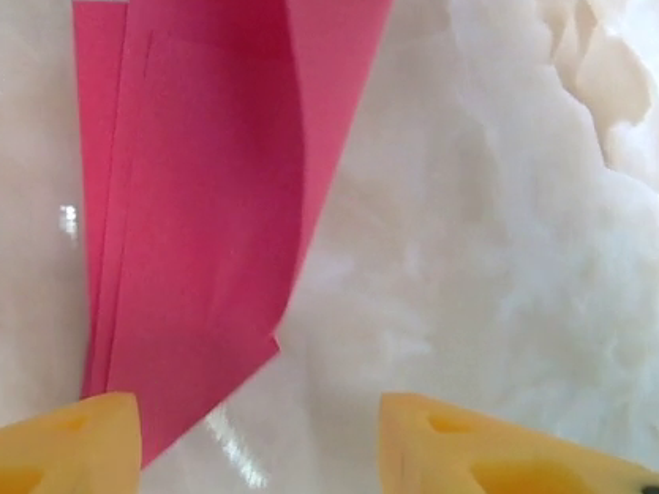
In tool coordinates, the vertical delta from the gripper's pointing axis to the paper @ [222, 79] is 0.038 m up.
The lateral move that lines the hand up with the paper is 0.007 m left.
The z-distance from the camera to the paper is 0.125 m.
